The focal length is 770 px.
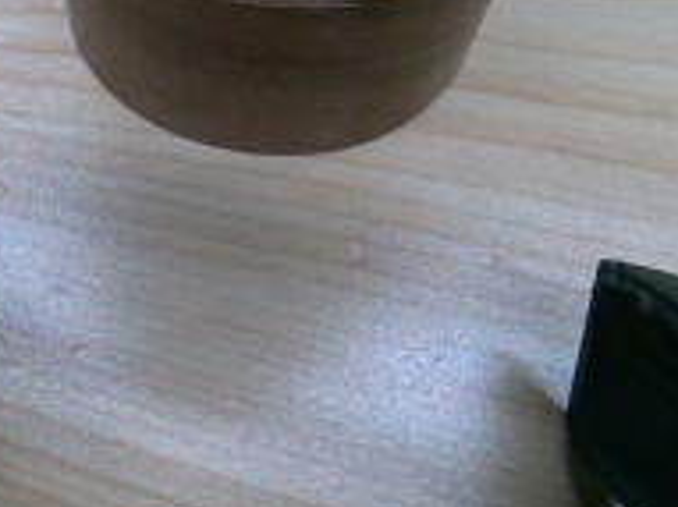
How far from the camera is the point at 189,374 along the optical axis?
3.97 inches

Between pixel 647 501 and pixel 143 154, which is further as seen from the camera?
pixel 143 154

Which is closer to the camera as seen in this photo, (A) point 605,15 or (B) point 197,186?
(B) point 197,186

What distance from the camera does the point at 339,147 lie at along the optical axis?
0.12 metres

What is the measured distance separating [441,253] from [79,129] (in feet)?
0.19

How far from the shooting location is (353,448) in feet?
0.33

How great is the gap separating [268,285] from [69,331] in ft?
0.09

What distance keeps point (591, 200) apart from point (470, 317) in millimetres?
29

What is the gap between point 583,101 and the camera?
0.14 meters

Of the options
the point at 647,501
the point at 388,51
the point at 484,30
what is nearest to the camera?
the point at 647,501

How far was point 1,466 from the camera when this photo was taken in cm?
9.0

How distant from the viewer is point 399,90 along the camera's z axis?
115 mm

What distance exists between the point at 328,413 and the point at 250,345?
0.01 metres

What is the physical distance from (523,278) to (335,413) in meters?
0.04

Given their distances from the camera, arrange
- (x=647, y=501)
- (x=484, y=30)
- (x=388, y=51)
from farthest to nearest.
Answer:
(x=484, y=30) → (x=388, y=51) → (x=647, y=501)

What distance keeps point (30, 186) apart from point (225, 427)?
47mm

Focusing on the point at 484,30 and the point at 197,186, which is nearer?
the point at 197,186

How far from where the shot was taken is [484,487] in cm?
10.1

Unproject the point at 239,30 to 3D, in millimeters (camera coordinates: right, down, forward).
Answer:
(-13, -28, 97)

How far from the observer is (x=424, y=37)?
0.350 feet

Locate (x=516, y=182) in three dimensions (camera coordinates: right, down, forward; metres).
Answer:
(0.026, -0.011, 0.125)

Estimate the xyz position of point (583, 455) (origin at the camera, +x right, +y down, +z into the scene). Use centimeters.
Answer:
(3.0, 2.5, 10.2)

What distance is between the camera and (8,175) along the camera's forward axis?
110mm
